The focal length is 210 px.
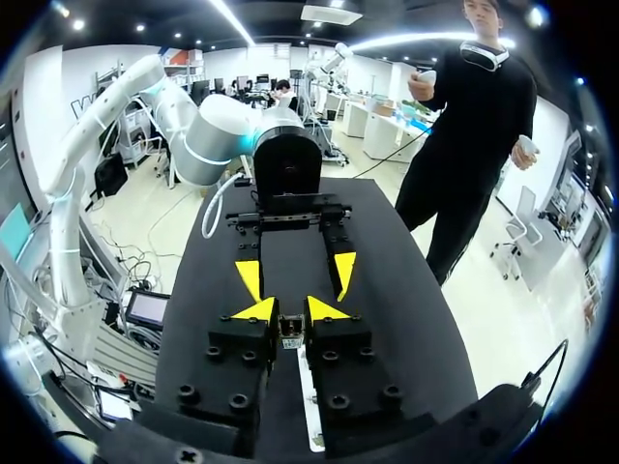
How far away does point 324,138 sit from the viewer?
8.004ft

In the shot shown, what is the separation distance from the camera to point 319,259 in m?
0.51

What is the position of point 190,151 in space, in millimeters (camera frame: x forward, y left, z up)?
(296, 183, 126)

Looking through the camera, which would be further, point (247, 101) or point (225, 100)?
point (247, 101)

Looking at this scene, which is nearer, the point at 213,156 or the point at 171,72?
the point at 213,156

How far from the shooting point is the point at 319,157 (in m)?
0.19

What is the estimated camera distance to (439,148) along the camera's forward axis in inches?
25.71

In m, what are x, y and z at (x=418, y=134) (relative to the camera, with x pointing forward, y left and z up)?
(1.970, -1.445, 1.092)

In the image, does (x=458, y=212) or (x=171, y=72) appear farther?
(x=171, y=72)

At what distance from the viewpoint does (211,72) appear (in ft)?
13.62

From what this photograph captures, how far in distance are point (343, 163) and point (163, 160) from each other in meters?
2.55

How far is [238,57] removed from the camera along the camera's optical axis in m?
4.10

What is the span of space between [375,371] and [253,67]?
6.32 m

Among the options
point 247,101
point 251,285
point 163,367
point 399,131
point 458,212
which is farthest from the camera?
point 399,131

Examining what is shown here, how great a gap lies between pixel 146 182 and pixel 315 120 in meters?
2.44

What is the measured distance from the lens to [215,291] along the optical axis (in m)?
0.42

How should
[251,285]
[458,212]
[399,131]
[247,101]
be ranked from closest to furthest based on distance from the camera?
1. [251,285]
2. [458,212]
3. [247,101]
4. [399,131]

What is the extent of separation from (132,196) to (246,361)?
286.2cm

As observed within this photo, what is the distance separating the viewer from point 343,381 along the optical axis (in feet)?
0.19

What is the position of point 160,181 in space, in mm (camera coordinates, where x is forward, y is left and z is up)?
(2221, 1826, 589)

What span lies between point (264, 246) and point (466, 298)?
1.72m

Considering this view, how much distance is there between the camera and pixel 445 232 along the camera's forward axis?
76.2 cm

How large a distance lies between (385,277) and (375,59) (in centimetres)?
706.0
